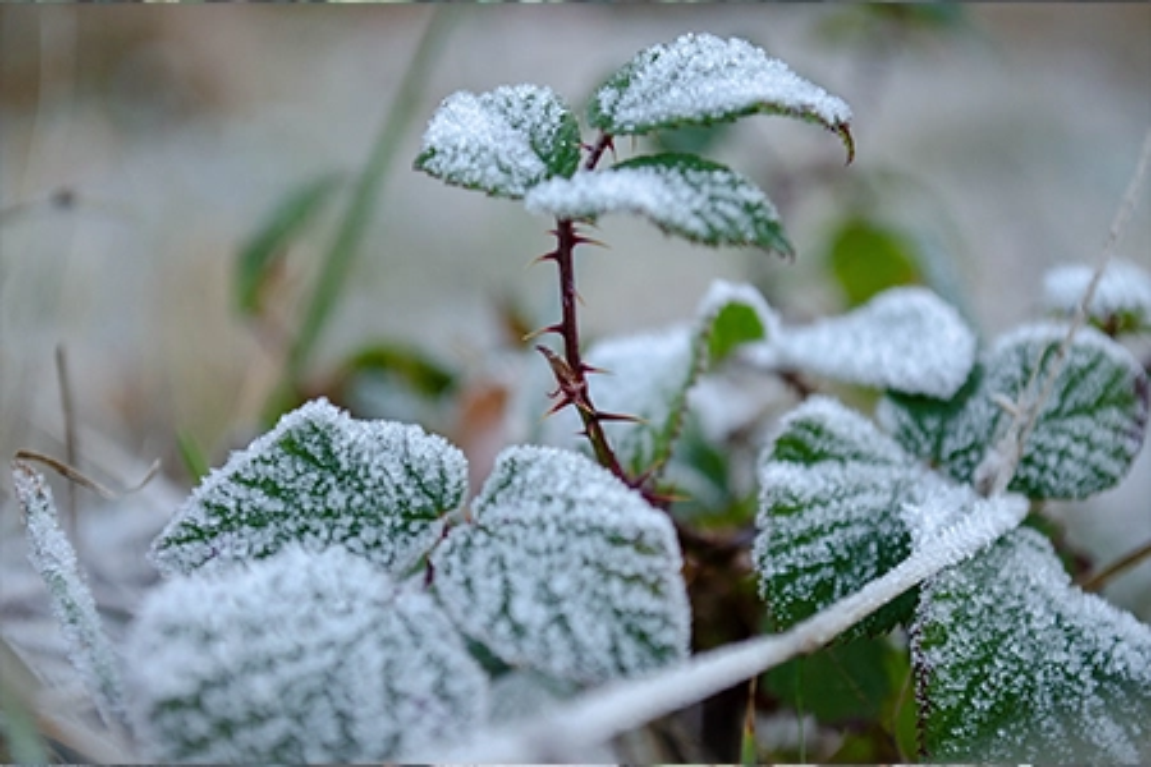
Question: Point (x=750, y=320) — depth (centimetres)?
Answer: It's about 29.7 cm away.

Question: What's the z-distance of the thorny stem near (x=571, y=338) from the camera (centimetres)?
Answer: It's roughly 21.3 cm from the lens.

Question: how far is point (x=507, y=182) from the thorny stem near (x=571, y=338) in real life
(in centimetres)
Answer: They're about 2.5 cm apart.

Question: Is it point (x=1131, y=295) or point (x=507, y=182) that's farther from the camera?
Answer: Point (x=1131, y=295) is the farther one.

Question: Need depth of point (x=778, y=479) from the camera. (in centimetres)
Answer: 22.6 cm, roughly.

